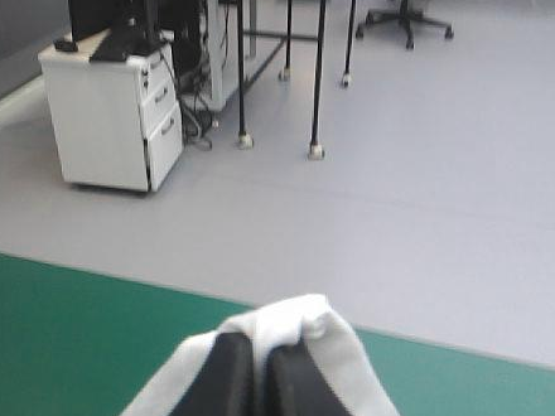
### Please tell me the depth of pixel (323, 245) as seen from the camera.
7.3 feet.

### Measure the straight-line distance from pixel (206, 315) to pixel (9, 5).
Roughly 9.5 feet.

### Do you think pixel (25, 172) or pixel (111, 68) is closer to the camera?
Pixel (111, 68), I think.

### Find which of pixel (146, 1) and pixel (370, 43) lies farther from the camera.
Pixel (370, 43), I'd say.

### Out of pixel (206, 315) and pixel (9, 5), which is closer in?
pixel (206, 315)

